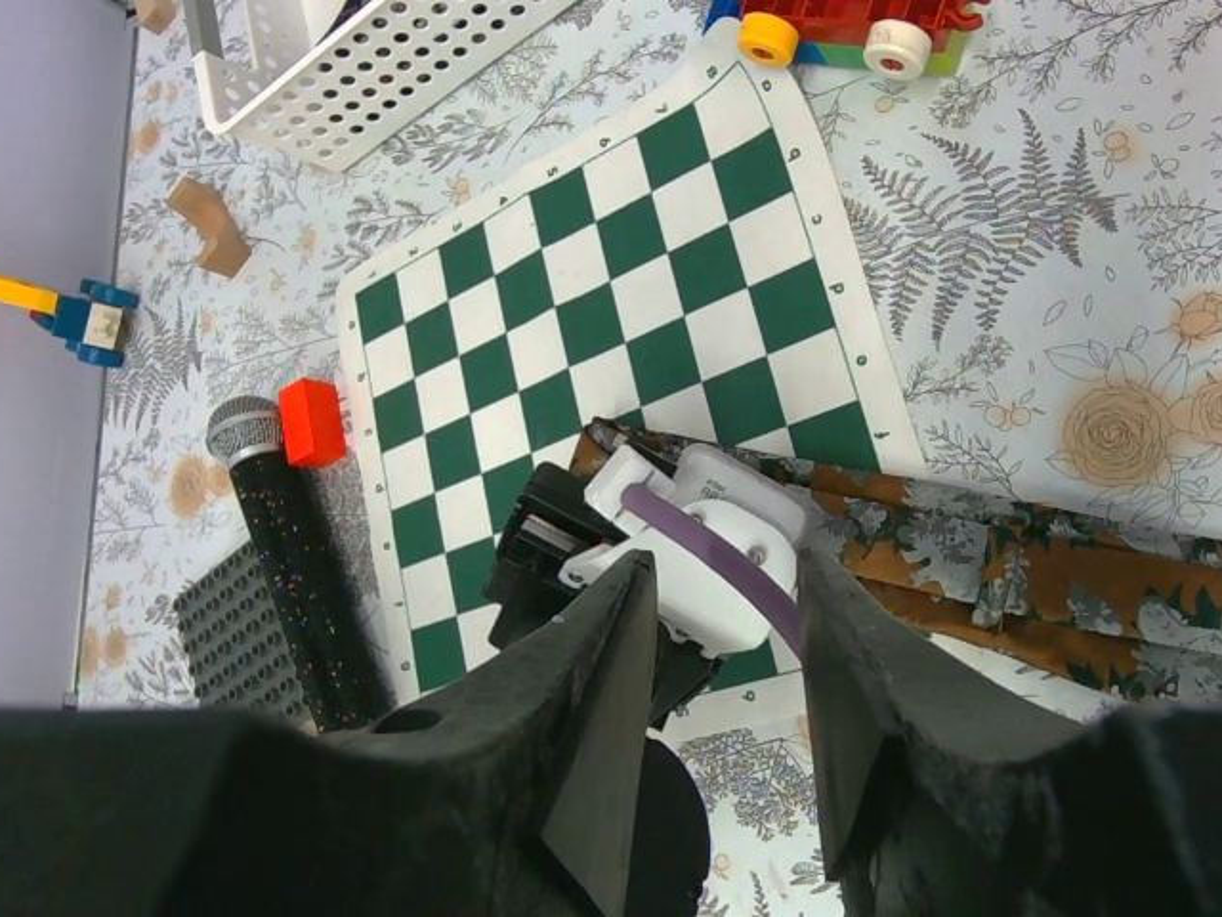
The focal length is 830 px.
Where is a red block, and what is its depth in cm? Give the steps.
Pixel: (308, 402)
Edge pixels: (304, 378), (319, 467)
Apparent size = sqrt((319 - 304)**2 + (467 - 378)**2) = 90 px
True size ~ 5.7 cm
Distance = focal length * true size / apparent size = 830 * 5.7 / 90 = 52.6 cm
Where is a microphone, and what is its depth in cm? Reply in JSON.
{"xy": [348, 698], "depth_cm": 46.7}
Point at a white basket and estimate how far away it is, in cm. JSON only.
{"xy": [325, 96], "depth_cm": 48.3}
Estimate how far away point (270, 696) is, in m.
0.500
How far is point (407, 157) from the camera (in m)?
0.529
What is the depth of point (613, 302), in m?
0.448
